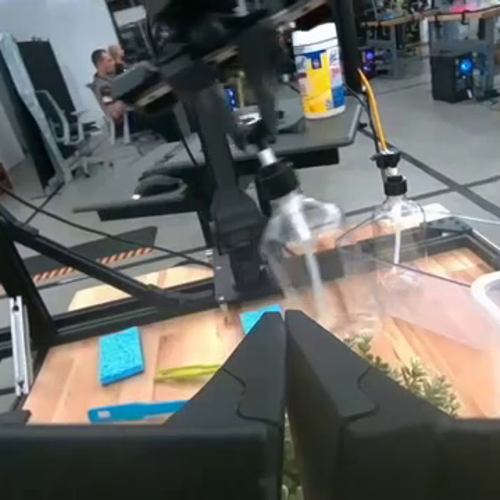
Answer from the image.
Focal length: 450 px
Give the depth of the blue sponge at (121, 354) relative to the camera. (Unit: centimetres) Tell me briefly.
Looks like 67.6 cm.
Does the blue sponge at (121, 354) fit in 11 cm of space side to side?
yes
